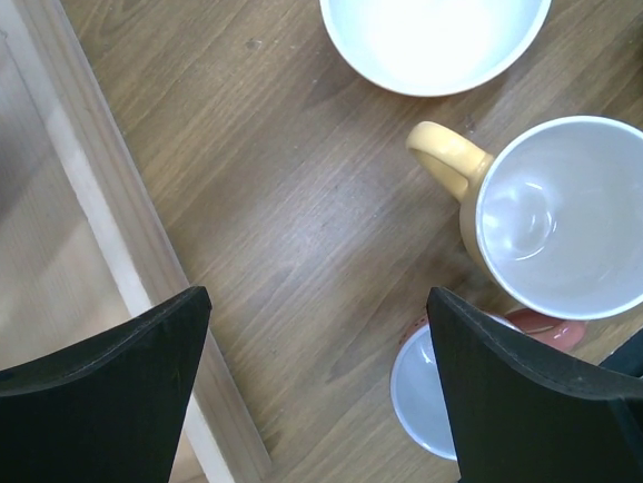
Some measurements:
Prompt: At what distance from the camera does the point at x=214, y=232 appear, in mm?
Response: 304 mm.

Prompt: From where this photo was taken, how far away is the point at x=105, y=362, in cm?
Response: 8.6 cm.

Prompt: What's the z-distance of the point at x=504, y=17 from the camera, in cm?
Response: 23.7 cm.

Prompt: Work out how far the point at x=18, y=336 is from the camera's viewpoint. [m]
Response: 0.331 m.

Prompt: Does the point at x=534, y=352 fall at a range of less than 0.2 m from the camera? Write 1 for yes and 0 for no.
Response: 1

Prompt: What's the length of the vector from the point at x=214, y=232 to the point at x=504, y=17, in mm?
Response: 222 mm.

